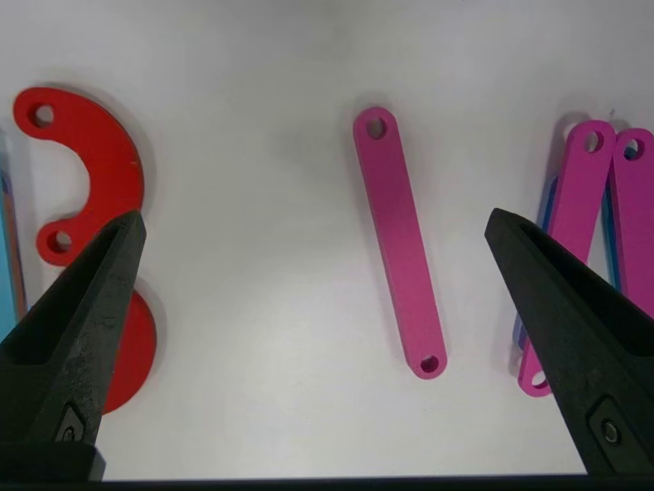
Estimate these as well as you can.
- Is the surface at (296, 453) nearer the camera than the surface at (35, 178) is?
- No.
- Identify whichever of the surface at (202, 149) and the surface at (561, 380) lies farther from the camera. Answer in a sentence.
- In this photo, of the surface at (202, 149) and the surface at (561, 380), the more distant one is the surface at (202, 149).
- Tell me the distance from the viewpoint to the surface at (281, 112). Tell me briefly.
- The camera is separated from the surface at (281, 112) by 182mm.
